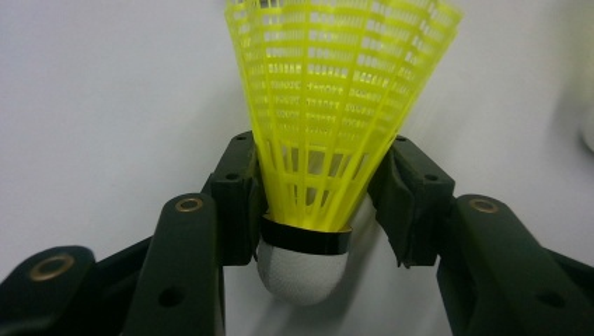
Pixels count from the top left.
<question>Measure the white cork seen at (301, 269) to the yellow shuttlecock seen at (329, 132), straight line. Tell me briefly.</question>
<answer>Just about 0.036 meters.</answer>
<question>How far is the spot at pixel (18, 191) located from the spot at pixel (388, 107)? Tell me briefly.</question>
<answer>Straight line: 0.139 meters.</answer>
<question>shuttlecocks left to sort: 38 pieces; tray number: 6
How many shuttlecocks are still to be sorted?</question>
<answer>38 pieces</answer>
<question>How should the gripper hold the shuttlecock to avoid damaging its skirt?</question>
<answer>Gently, without crushing the plastic.</answer>
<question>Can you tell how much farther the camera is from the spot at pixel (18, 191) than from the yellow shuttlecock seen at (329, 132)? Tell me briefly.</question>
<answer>It's 0.040 meters deeper.</answer>
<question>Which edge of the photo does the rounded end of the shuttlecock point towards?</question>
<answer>It points towards the bottom edge of the photo.</answer>
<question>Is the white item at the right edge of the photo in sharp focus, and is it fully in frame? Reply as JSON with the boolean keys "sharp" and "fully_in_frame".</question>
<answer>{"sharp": false, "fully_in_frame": false}</answer>
